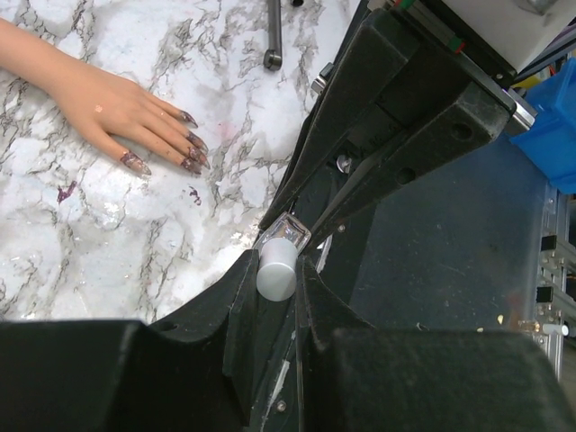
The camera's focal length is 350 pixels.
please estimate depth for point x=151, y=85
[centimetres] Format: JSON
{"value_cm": 43.3}
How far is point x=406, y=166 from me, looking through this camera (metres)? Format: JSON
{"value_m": 0.157}
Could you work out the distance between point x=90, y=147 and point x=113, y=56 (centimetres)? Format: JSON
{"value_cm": 12.3}
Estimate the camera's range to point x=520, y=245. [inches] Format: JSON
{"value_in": 26.5}
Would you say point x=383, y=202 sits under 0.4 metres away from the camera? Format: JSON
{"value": false}
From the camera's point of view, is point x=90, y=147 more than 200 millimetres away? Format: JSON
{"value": true}
